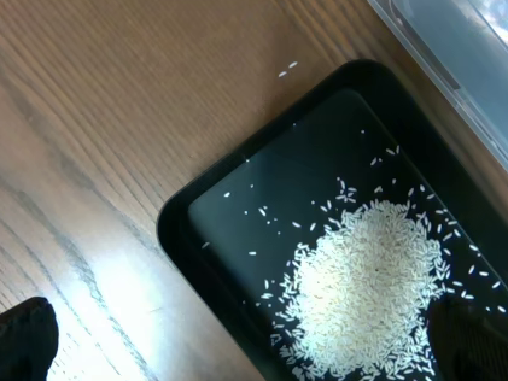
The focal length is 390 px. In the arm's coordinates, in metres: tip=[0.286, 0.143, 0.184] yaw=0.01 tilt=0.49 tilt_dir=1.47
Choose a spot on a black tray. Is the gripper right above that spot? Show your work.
Black tray: at (358, 117)
Spot straight below the gripper: (222, 233)
Offset right in the picture ≈ 0.100 m
Offset up in the picture ≈ 0.086 m
Picture right, in the arm's axes = (cos(yaw), sin(yaw)) = (cos(0.01), sin(0.01)) = (1.000, 0.010)
Picture up, in the arm's axes = (-sin(yaw), cos(yaw)) = (-0.010, 1.000)
Move = offset right · picture right + offset up · picture up = 0.100 · (1.000, 0.010) + 0.086 · (-0.010, 1.000) = (0.099, 0.087) m
Target = tip + move = (0.286, 0.143) + (0.099, 0.087) = (0.385, 0.230) m
Length of the move = √(0.099² + 0.087²) = 0.132 m
Lined up (within 0.02 m)? 0.132 ≥ 0.02, so no
